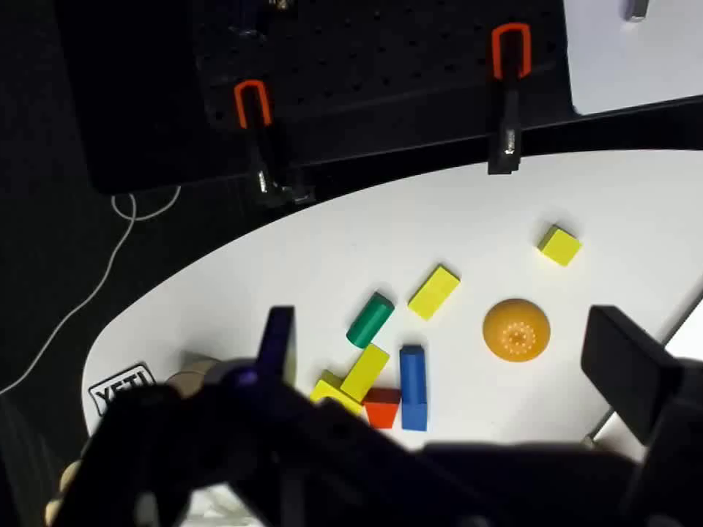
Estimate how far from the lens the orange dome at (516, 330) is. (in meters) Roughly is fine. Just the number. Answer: 0.59
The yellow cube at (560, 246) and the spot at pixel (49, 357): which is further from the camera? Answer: spot at pixel (49, 357)
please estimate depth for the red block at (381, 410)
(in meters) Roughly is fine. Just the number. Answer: 0.62
